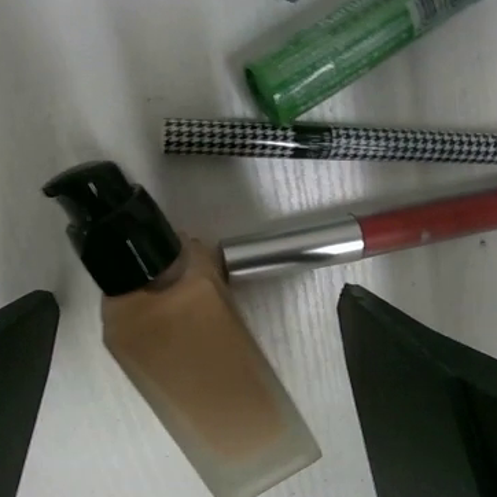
Question: If a gradient fades the image to black at its top edge, which of the red gloss stick @ (488, 202) or the beige foundation bottle @ (205, 385) would be dimmed more?
Answer: the red gloss stick

Question: Would a person facing the camera see the short green stick @ (371, 26) to the left of the red gloss stick @ (488, 202)?
Answer: no

Question: After rotating the image 180 degrees, does the short green stick @ (371, 26) appear to the left of the beige foundation bottle @ (205, 385)?
Answer: yes

Question: If an object at the centre and the red gloss stick @ (488, 202) were listed from right to left, would the red gloss stick @ (488, 202) be listed after or before the centre object?
Answer: before

